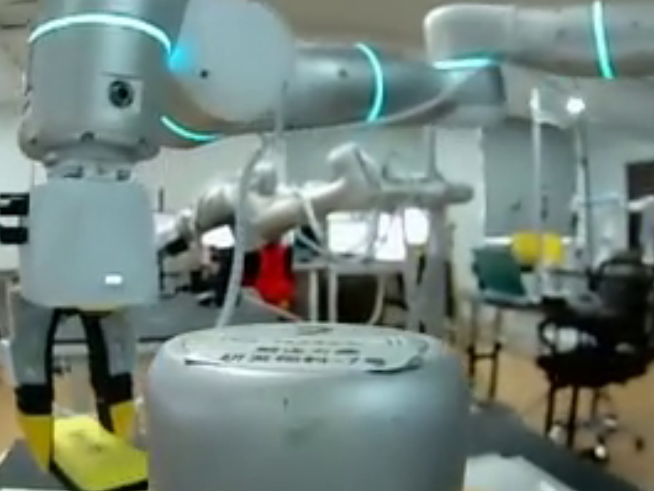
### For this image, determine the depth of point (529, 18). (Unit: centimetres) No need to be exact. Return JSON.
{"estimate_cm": 56}

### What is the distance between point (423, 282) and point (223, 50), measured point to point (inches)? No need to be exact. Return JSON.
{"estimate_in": 73}

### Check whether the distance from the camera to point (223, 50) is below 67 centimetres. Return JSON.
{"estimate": true}

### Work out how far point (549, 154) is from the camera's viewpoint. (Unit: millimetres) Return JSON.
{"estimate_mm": 4866}

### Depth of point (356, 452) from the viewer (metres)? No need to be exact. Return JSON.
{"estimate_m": 0.06}

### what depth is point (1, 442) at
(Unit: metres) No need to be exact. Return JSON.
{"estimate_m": 2.18}

